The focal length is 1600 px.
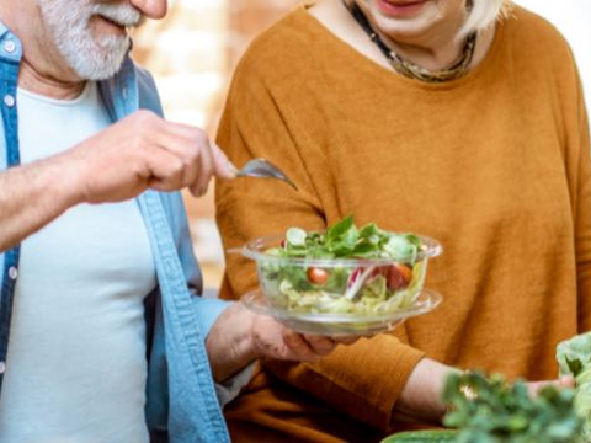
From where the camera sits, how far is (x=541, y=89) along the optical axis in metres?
2.27

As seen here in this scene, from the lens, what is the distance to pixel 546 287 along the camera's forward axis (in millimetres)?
2212

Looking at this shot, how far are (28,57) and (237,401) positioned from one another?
566 mm

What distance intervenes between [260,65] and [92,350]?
0.49m

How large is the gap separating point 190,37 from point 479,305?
1.47 meters

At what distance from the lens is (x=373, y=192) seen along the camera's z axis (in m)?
2.10

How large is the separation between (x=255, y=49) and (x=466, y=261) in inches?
16.0

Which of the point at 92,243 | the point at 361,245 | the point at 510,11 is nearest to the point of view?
the point at 361,245

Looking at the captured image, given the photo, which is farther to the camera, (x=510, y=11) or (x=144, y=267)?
(x=510, y=11)

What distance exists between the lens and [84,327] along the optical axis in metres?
1.87

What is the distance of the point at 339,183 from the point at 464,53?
30cm

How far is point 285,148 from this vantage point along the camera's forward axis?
208cm

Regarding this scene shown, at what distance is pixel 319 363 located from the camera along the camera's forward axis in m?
2.07

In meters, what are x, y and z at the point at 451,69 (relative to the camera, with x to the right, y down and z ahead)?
(0.22, -0.21, 2.22)

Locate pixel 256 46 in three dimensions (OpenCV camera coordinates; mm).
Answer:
(-53, -239, 2191)

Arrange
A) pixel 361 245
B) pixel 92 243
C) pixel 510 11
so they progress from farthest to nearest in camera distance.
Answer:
1. pixel 510 11
2. pixel 92 243
3. pixel 361 245

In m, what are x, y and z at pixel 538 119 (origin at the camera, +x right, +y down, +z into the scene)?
(0.34, -0.14, 2.25)

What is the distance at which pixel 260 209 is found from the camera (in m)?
2.06

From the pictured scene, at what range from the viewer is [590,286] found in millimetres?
2301

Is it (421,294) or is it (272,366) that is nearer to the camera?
(421,294)

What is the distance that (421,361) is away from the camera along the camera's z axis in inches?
79.4

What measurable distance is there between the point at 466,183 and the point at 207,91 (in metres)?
1.41

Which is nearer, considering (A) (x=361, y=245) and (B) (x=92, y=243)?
(A) (x=361, y=245)
